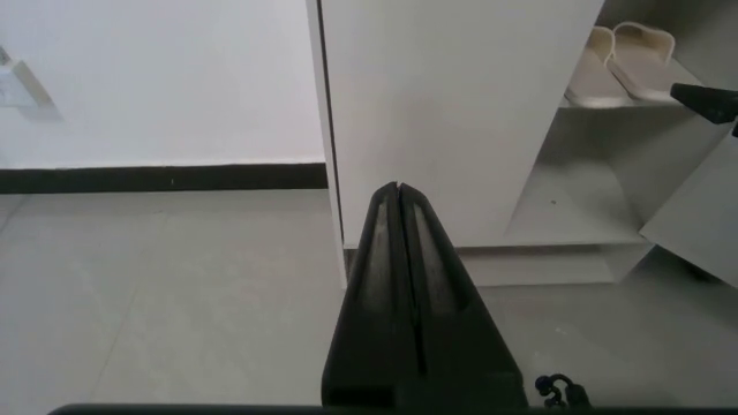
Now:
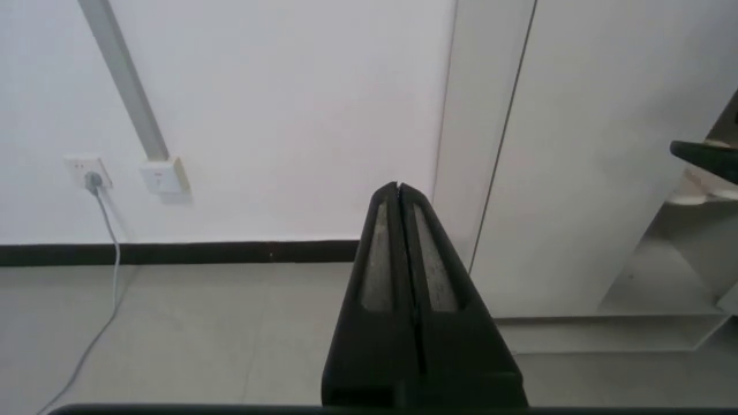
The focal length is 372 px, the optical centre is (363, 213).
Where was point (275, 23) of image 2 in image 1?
out of view
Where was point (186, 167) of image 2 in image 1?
[37, 75]
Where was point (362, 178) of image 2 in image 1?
[245, 87]
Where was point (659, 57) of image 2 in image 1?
out of view
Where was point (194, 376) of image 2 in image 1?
[65, 307]
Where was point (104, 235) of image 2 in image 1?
out of view
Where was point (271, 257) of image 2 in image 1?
[166, 184]
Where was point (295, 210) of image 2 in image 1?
[179, 128]
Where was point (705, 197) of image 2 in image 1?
[623, 99]
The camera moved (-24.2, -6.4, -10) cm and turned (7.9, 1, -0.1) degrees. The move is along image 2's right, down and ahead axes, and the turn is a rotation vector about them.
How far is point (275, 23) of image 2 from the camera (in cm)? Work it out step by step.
Match in image 1: out of view, so can't triangulate
Depth ≈ 66.1 cm
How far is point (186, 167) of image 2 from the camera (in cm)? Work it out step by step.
Match in image 1: (37, 75)
Lens distortion: small
Without the rotation = (37, 75) rotated by (-7.9, -1, 0.1) degrees = (39, 129)
Shift in x = 39 − 186 = -147 px
Pixels from centre = 39 − 363 = -324 px
Depth = (focal length × move right − pixels from centre × move ahead) / shift = (372 × (-24.2) − (-324) × (-10)) / (-147) = (-9002.4 − 3240) / (-147) = -12242.4 / (-147) = 83.3 cm
